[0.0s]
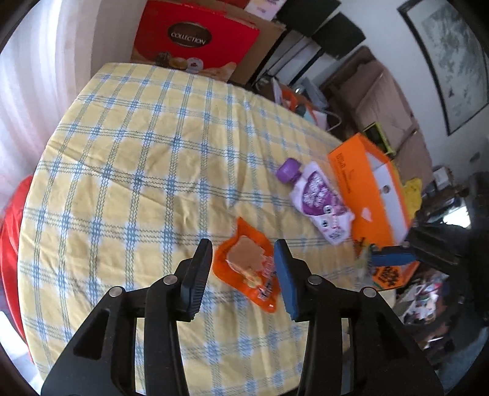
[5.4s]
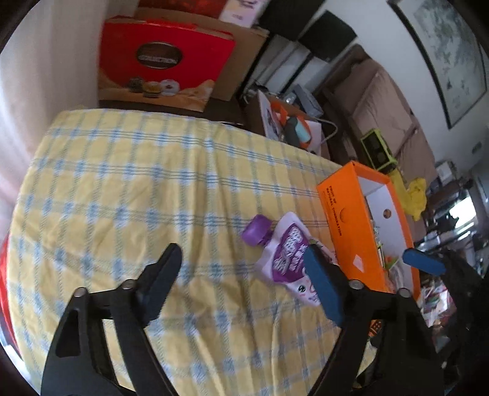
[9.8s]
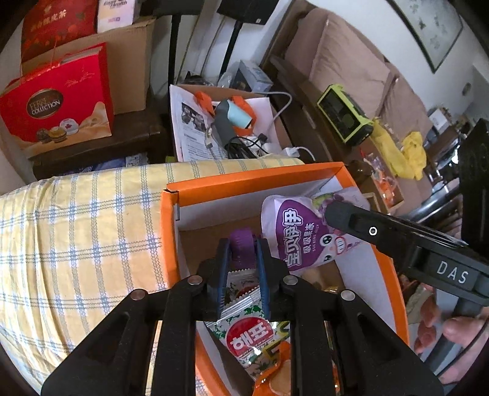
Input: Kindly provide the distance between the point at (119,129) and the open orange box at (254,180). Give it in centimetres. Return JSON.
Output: {"value_cm": 47.1}
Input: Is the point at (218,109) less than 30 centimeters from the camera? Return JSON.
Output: {"value": false}
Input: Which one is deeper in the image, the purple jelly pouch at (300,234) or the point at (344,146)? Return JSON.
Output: {"value": "point at (344,146)"}
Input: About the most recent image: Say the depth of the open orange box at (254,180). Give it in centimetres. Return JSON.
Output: {"value_cm": 13.5}
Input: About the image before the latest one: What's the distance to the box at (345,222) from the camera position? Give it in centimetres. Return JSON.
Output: {"value_cm": 22.3}
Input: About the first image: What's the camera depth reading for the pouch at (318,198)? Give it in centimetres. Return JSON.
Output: {"value_cm": 21.5}
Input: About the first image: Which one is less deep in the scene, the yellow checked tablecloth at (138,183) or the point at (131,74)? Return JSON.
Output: {"value": "yellow checked tablecloth at (138,183)"}
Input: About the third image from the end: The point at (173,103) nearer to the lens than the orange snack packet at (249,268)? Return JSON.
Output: {"value": false}
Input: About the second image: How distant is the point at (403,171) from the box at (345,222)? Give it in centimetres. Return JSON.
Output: {"value_cm": 131.1}
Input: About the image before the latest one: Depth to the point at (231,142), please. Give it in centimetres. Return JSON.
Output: {"value_cm": 23.8}
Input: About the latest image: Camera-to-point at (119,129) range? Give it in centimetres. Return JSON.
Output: {"value_cm": 41.1}
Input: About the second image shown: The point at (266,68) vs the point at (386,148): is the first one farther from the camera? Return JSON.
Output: {"value": true}
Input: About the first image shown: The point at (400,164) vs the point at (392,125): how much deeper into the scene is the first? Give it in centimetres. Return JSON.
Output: {"value_cm": 26.6}
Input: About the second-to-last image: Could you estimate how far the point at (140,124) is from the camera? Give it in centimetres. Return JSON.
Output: {"value_cm": 19.1}
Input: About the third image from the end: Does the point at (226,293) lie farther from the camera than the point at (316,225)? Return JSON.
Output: {"value": false}
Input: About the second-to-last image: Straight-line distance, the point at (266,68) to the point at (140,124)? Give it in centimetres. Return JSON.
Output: {"value_cm": 85.2}
